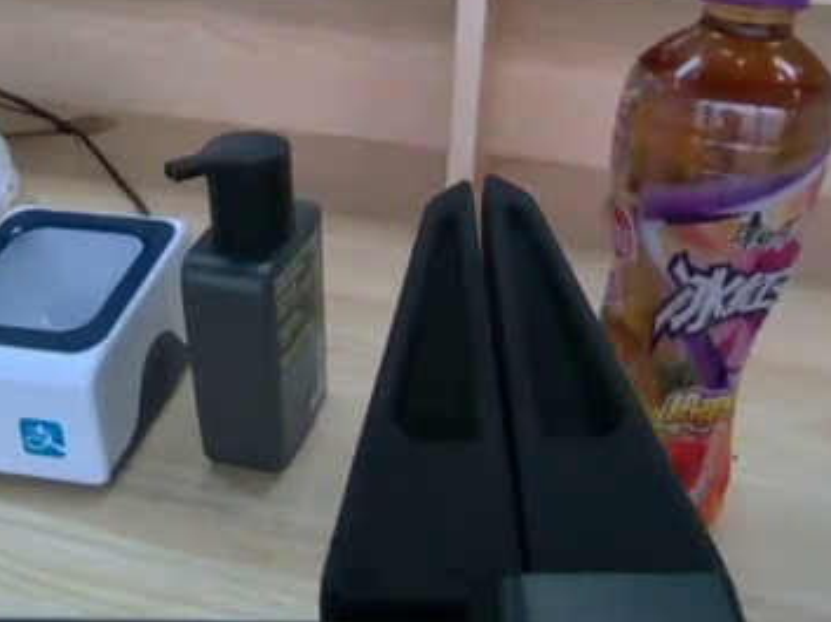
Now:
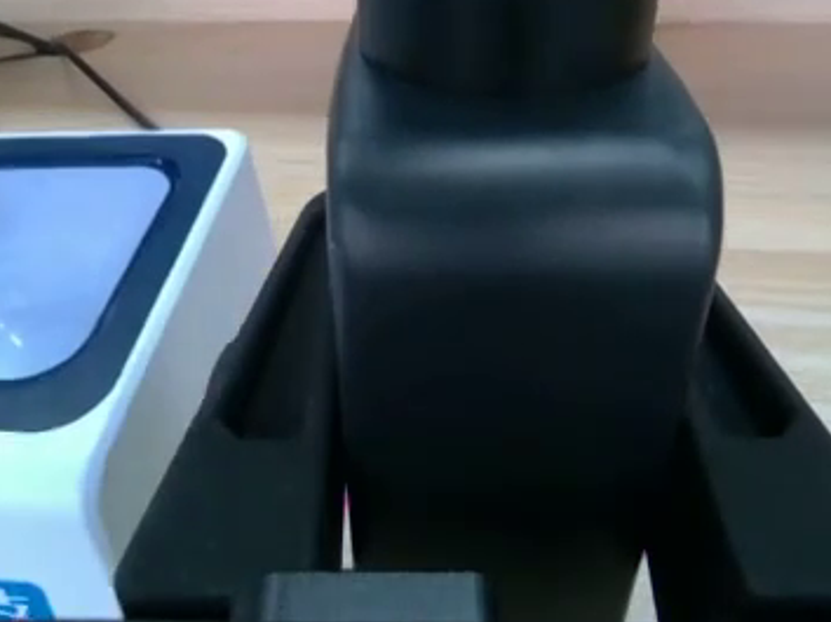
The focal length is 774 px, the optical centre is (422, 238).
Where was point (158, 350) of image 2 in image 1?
[127, 326]
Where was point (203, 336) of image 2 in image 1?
[150, 325]
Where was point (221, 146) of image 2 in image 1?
[173, 229]
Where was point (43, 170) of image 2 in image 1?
[75, 231]
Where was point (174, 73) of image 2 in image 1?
[157, 159]
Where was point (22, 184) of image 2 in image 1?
[63, 237]
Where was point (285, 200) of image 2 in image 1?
hidden
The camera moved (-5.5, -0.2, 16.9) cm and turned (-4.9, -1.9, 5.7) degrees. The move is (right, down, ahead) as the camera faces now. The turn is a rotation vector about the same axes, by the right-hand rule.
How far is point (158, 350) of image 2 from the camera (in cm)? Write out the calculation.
In image 1: (127, 326)
Lens distortion: small
With the camera's turn undone = (127, 326) rotated by (4.9, 1.9, -5.7) degrees = (165, 286)
Parallax in y = 286 − 350 = -64 px
Pixels from centre = 286 − 238 = 48 px
Depth = (focal length × move down − pixels from centre × move ahead) / parallax = (774 × (-0.2) − 48 × 16.9) / (-64) = (-154.8 − 811.2) / (-64) = -966 / (-64) = 15.1 cm
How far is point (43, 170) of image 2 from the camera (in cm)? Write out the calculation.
In image 1: (75, 231)
Lens distortion: small
With the camera's turn undone = (75, 231) rotated by (4.9, 1.9, -5.7) degrees = (102, 198)
Parallax in x = 102 − 43 = 59 px
Pixels from centre = 102 − 422 = -320 px
Depth = (focal length × move right − pixels from centre × move ahead) / parallax = (774 × (-5.5) − (-320) × 16.9) / 59 = (-4257 − (-5408)) / 59 = 1151 / 59 = 19.5 cm
